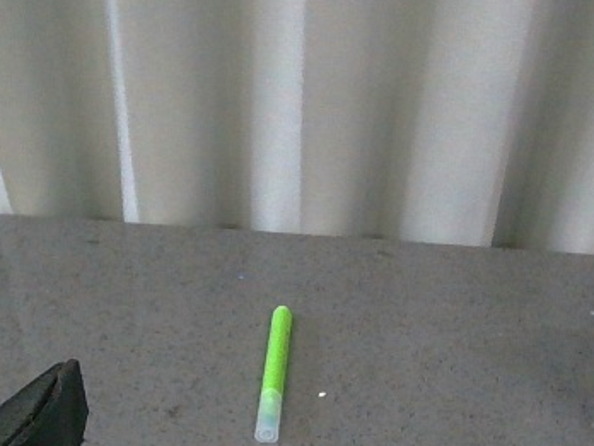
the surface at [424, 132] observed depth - 640 millimeters.
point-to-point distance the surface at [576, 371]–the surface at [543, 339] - 42 millimeters.
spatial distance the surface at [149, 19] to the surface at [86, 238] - 225 millimeters.
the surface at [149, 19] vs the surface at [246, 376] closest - The surface at [246, 376].
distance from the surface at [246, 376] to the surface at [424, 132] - 288 millimeters.
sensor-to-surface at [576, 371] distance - 526 millimeters.
